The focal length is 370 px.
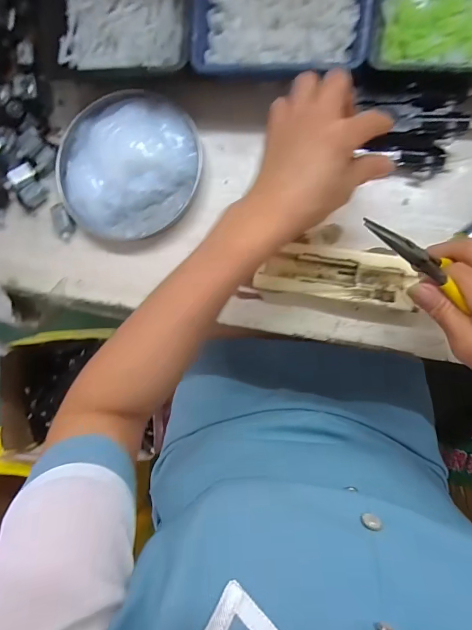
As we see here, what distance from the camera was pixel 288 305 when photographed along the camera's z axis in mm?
360

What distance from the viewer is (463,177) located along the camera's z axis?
341 mm

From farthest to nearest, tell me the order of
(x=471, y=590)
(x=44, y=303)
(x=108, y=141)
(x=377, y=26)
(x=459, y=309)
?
(x=44, y=303) → (x=108, y=141) → (x=377, y=26) → (x=459, y=309) → (x=471, y=590)

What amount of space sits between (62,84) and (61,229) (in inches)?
6.14

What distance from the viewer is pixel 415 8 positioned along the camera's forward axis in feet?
0.981

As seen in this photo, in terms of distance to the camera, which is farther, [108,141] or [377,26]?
[108,141]

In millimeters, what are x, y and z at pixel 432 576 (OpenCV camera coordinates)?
(108, 142, 206)

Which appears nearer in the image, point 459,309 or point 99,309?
point 459,309

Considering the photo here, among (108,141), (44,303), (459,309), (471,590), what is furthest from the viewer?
(44,303)

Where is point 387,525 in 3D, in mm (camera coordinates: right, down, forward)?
(93, 128, 230)

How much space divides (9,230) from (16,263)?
0.120 feet

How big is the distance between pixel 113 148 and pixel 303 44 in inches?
7.61

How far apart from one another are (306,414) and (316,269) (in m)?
0.166

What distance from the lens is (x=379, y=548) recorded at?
219mm

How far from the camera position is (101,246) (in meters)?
0.384

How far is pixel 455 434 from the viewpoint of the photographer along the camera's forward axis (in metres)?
0.863

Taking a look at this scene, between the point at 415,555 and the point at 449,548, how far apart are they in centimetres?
2.0

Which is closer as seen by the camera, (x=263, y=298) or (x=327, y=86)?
(x=327, y=86)

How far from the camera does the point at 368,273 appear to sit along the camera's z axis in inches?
13.19

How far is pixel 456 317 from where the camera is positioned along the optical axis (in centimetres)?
23.9

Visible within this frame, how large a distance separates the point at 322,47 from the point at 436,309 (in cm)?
23.5

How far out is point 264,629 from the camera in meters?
0.162

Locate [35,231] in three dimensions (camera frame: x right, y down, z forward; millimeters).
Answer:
(-212, -89, 394)
